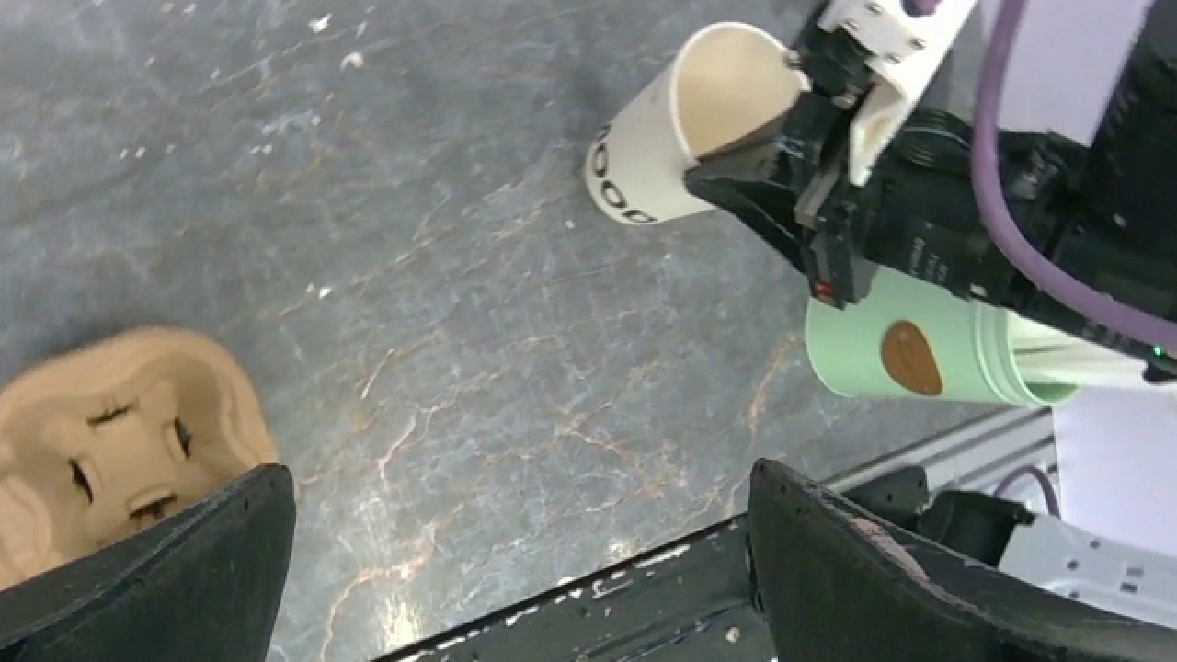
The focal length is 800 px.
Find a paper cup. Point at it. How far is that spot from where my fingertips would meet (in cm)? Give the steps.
Where the fingertips would meet: pixel (517, 482), depth ~ 14.9 cm
Paper cup: pixel (729, 85), depth ~ 42.4 cm
Ahead = object depth - fingertip depth = 42.4 - 14.9 = 27.5 cm
Right of the fingertips ~ 11.0 cm
Down from the fingertips ~ -17.8 cm
Total distance = sqrt(ahead**2 + right**2 + down**2) = sqrt(27.5**2 + 11.0**2 + (-17.8)**2) = 34.6 cm
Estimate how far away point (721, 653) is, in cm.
57.1
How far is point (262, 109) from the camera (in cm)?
41.2
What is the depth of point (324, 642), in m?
0.438
